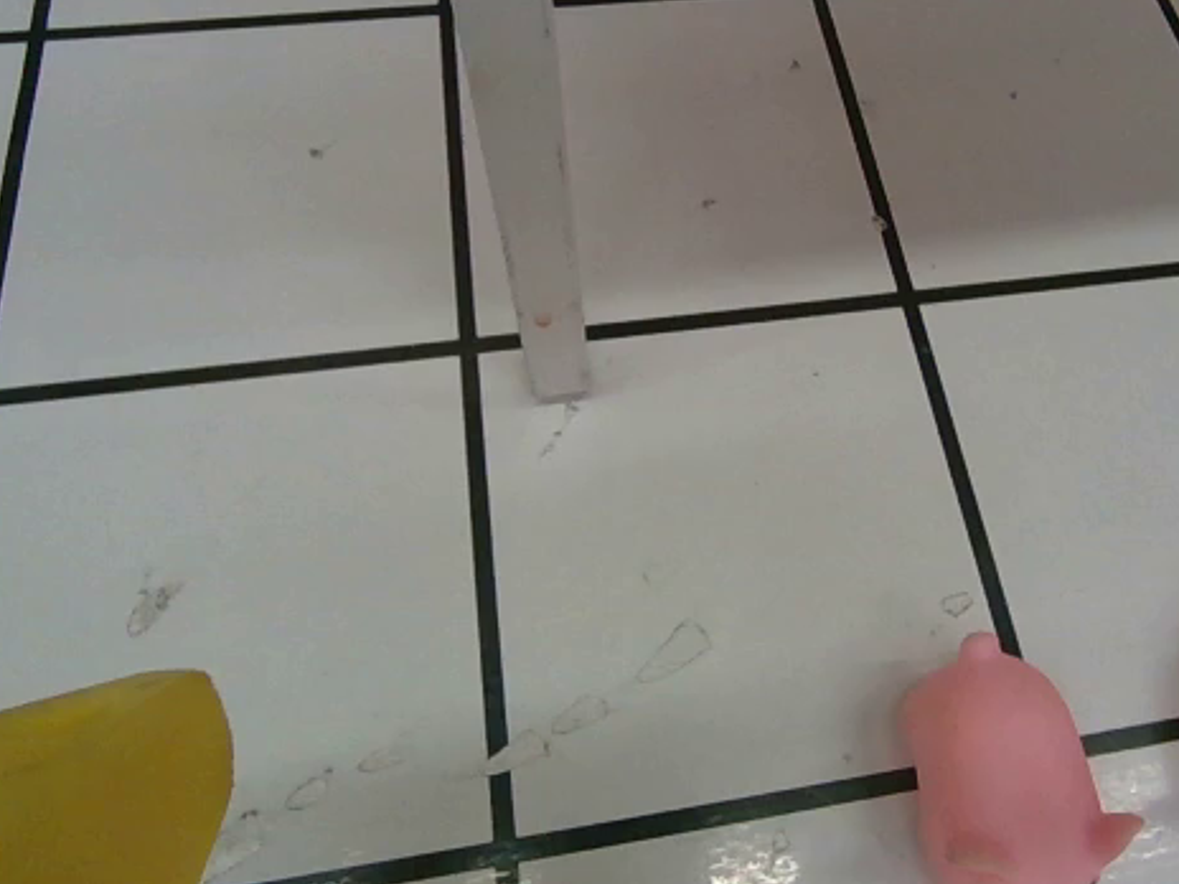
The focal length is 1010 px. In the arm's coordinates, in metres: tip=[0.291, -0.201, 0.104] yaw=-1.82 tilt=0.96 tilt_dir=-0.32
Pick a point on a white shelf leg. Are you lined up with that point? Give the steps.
White shelf leg: at (514, 77)
Going straight down, the gripper lands at: (660, 810)
Gap right in the picture ~ -0.027 m
Gap up in the picture ~ 0.079 m
Picture right, in the arm's axes = (cos(yaw), sin(yaw)) = (cos(-1.82), sin(-1.82)) = (-0.247, -0.969)
Picture up, in the arm's axes = (-sin(yaw), cos(yaw)) = (0.969, -0.247)
Move = gap right * picture right + gap up * picture up = -0.027 * (-0.247, -0.969) + 0.079 * (0.969, -0.247) = (0.083, 0.007) m
New position = tip + move = (0.291, -0.201) + (0.083, 0.007) = (0.374, -0.194) m
Length of the move = sqrt(0.083**2 + 0.007**2) = 0.083 m
Lined up (within 0.02 m)? 0.083 >= 0.02, so no
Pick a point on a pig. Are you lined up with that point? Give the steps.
Pig: at (1007, 796)
Going straight down, the gripper lands at: (660, 810)
Gap right in the picture ~ 0.055 m
Gap up in the picture ~ 0.000 m
Picture right, in the arm's axes = (cos(yaw), sin(yaw)) = (cos(-1.82), sin(-1.82)) = (-0.247, -0.969)
Picture up, in the arm's axes = (-sin(yaw), cos(yaw)) = (0.969, -0.247)
Move = gap right * picture right + gap up * picture up = 0.055 * (-0.247, -0.969) + 0.000 * (0.969, -0.247) = (-0.014, -0.053) m
New position = tip + move = (0.291, -0.201) + (-0.014, -0.053) = (0.277, -0.254) m
Length of the move = sqrt((-0.014)**2 + (-0.053)**2) = 0.055 m
Lined up (within 0.02 m)? 0.055 >= 0.02, so no
